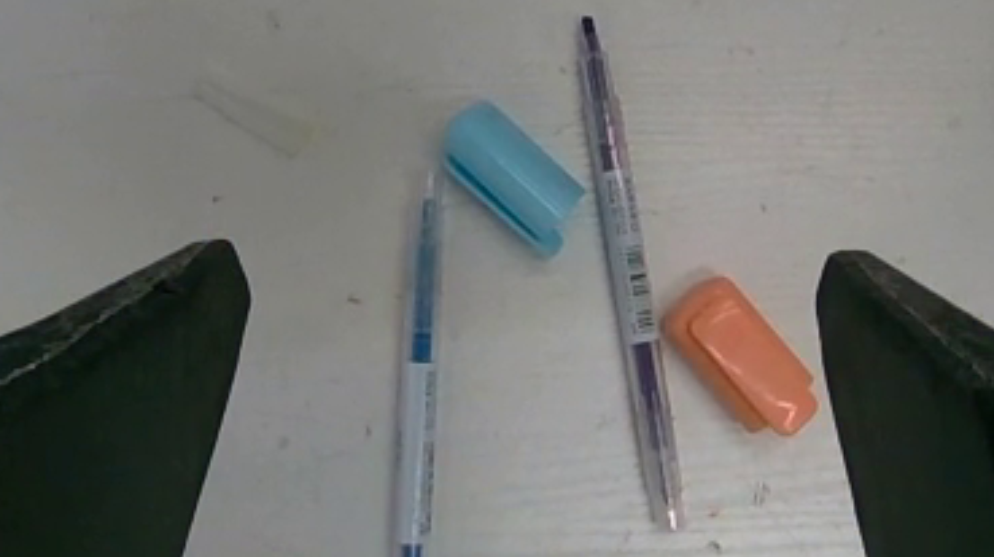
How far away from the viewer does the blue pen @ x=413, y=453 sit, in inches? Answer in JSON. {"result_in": 11.4}
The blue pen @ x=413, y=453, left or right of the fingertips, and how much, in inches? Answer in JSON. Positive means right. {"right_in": -1.4}
